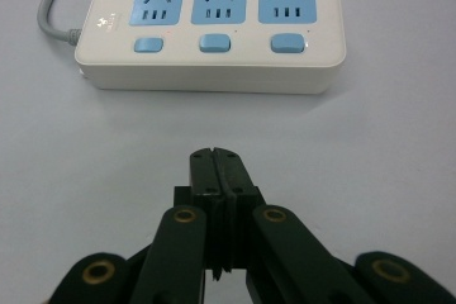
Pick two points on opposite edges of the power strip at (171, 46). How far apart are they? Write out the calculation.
True size ≈ 16.4 cm
Opposite edges: (77, 46), (345, 46)
Size in the image = 345 - 77 = 268 px
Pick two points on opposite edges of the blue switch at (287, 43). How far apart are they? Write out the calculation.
True size ≈ 1.8 cm
Opposite edges: (271, 43), (304, 43)
Size in the image = 304 - 271 = 33 px
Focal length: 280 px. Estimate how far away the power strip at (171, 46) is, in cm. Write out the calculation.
Depth = focal length * true size / size in the image = 280 * 16.4 / 268 = 17.1 cm
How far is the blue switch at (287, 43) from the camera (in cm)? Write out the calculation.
Depth = focal length * true size / size in the image = 280 * 1.8 / 33 = 15.3 cm
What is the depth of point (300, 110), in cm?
17.5
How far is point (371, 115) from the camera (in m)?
0.168
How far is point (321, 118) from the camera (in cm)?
17.1
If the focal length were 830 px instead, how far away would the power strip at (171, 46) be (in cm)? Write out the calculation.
Depth = focal length * true size / size in the image = 830 * 16.4 / 268 = 50.8 cm
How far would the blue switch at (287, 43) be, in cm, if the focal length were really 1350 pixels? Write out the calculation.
Depth = focal length * true size / size in the image = 1350 * 1.8 / 33 = 73.6 cm
